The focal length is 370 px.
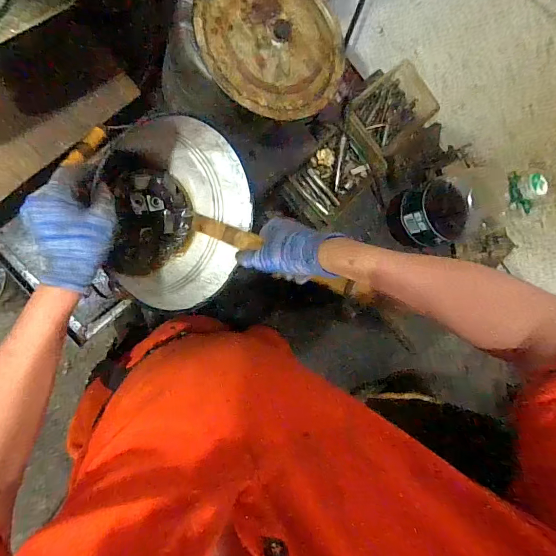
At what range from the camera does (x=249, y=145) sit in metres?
0.706

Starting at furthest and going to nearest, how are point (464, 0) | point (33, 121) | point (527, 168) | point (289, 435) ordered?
point (527, 168) > point (464, 0) > point (33, 121) > point (289, 435)

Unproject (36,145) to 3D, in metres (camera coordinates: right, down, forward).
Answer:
(-0.402, -0.221, 0.546)

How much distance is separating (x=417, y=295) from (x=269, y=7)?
1.595 ft

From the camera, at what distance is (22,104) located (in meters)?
0.528

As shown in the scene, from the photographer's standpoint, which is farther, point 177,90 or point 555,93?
point 555,93

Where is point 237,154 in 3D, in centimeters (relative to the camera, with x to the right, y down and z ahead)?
(-5.9, -17.4, 49.0)

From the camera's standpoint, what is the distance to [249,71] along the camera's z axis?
52.0cm

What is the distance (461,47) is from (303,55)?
71.7 cm

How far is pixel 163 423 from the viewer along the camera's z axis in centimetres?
29.8

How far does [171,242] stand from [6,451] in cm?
34.3

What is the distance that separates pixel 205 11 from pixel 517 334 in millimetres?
549

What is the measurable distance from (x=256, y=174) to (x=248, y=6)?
292mm

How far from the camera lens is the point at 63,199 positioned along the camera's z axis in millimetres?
304

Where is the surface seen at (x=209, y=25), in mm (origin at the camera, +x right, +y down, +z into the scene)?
(-102, -370, 495)

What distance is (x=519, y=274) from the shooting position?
4.882ft

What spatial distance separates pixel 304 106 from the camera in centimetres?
57.0

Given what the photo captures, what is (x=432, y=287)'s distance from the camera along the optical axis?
355mm

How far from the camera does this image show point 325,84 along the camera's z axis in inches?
23.21

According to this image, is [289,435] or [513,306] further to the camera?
[513,306]

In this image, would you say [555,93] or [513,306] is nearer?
[513,306]

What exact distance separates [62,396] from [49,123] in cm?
47.9

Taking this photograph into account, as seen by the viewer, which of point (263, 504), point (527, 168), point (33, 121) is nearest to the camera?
point (263, 504)
